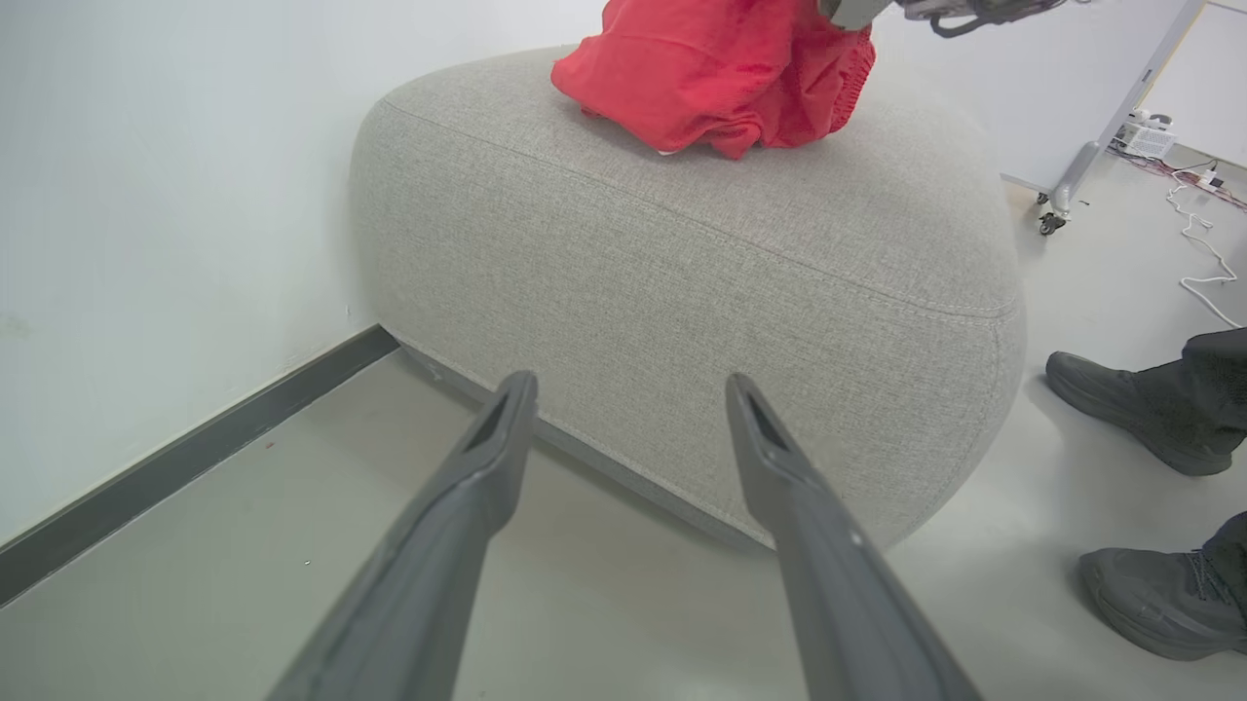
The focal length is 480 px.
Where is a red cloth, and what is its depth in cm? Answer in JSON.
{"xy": [734, 74], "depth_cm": 29.2}
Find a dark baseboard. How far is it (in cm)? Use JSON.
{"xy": [162, 465], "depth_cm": 41.8}
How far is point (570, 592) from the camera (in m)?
0.437
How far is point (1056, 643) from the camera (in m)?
0.473
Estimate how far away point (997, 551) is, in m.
0.547
